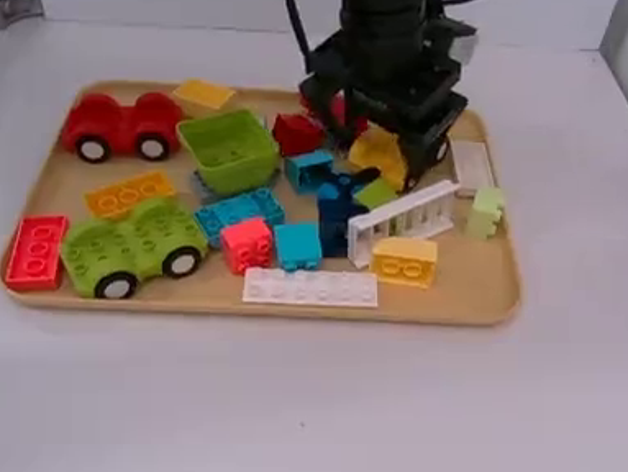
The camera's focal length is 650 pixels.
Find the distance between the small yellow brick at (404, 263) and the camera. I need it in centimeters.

It's 47.1 cm away.

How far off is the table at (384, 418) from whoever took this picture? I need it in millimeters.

Depth: 406 mm.

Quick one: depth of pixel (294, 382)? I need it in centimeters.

It's roughly 42.3 cm from the lens.

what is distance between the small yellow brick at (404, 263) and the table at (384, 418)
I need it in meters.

It comes to 0.120 m.

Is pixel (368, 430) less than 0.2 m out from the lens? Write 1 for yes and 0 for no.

0

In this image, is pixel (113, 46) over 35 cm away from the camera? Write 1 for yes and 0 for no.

1

